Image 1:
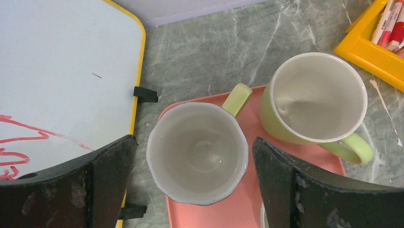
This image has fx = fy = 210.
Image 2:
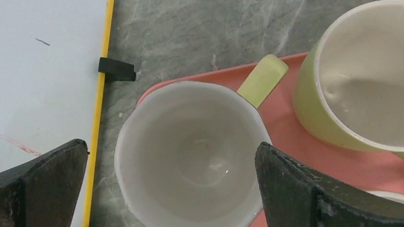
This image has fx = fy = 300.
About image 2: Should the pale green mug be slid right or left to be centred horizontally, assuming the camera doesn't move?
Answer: left
